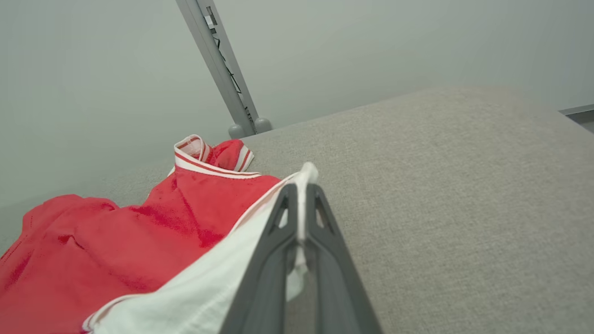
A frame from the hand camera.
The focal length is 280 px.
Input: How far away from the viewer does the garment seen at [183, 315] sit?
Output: 4.2 inches
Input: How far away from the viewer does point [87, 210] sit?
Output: 11.1 inches
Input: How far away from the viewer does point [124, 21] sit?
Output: 21.8 inches
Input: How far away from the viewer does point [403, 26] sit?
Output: 22.6 inches
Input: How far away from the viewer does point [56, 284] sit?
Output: 9.2 inches
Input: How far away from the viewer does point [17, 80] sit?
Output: 24.1 inches
